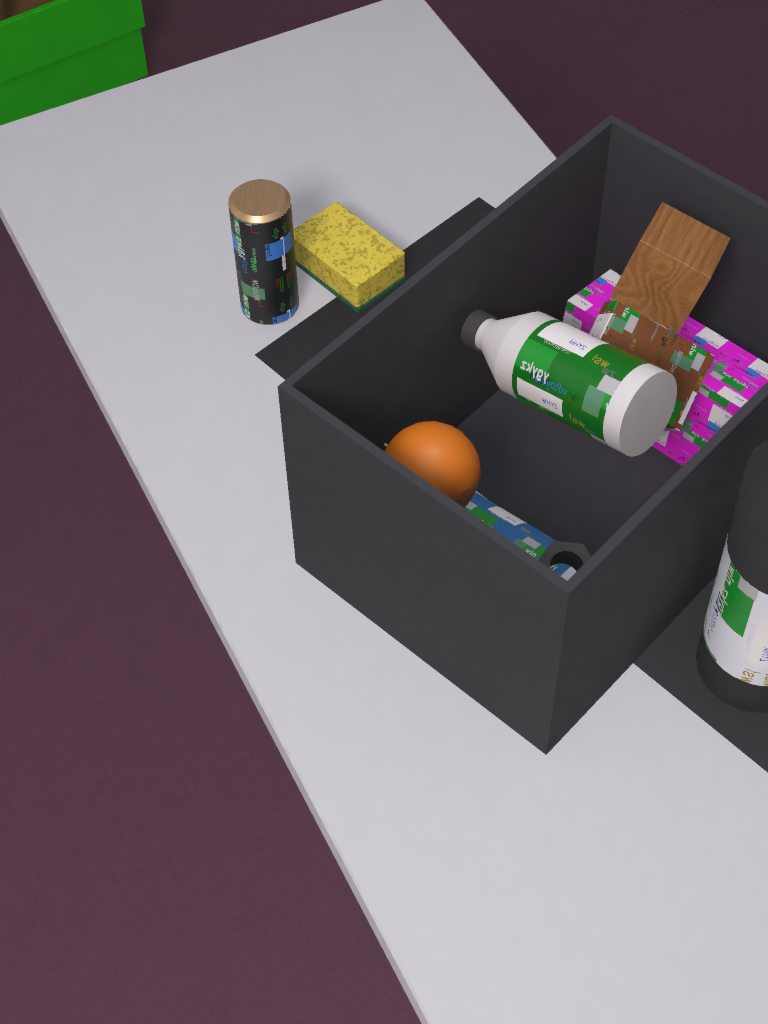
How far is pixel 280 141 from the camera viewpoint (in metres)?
1.62

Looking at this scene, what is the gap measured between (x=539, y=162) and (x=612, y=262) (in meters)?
0.23

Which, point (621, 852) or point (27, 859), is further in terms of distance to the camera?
point (27, 859)

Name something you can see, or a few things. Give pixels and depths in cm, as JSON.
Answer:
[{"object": "sponge", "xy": [348, 256], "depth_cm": 147.7}, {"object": "can", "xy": [264, 251], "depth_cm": 140.1}]

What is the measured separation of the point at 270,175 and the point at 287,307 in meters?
0.20

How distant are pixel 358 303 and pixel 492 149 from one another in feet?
0.83

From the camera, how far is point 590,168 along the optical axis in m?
1.32

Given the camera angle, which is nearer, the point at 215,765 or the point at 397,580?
the point at 397,580

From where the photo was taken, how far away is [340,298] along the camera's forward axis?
1.49 metres

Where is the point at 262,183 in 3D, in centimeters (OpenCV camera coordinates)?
(-10.3, -28.0, 139.6)

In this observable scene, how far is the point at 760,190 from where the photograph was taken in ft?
9.49

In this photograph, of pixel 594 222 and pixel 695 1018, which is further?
pixel 594 222

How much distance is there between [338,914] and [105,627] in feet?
1.83

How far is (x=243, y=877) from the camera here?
215.0 cm

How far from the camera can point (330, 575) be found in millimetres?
1294

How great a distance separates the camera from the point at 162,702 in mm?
2305

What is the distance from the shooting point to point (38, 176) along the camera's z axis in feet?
5.25

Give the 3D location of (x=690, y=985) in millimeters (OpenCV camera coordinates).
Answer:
(209, 323, 1119)
